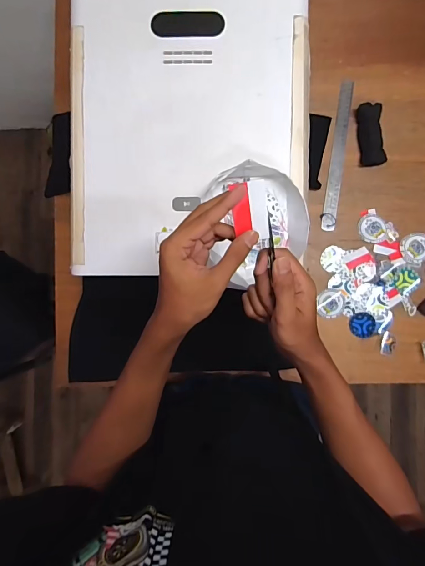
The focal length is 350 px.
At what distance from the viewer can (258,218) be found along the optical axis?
58.0 cm

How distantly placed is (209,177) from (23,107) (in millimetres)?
1630

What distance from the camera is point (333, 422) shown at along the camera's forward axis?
405mm

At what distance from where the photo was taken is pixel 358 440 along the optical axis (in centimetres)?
40.0

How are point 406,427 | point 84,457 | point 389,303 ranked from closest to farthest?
1. point 84,457
2. point 389,303
3. point 406,427

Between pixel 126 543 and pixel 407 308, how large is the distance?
0.693 m

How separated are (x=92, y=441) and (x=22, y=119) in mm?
1885

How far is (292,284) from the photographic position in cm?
36.9

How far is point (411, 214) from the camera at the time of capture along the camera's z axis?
74.7 centimetres

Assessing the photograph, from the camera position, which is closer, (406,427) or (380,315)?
(380,315)

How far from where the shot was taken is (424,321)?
0.745 m

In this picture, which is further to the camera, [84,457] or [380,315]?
[380,315]

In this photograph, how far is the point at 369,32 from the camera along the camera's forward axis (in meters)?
0.778

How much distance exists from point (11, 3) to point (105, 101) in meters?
1.514

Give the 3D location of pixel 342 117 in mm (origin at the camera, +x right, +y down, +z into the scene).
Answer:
(279, -354, 750)

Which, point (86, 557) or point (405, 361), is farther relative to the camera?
point (405, 361)

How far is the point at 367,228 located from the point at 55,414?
147.2cm

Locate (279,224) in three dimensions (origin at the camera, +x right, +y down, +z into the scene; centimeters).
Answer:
(11.1, -9.8, 58.0)

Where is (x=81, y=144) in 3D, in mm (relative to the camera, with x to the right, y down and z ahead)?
(-224, -238, 599)

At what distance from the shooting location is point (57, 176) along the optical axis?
76.7 cm

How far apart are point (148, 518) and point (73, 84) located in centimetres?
64.6

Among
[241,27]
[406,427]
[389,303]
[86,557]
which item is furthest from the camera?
[406,427]

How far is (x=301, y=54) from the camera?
23.05 inches
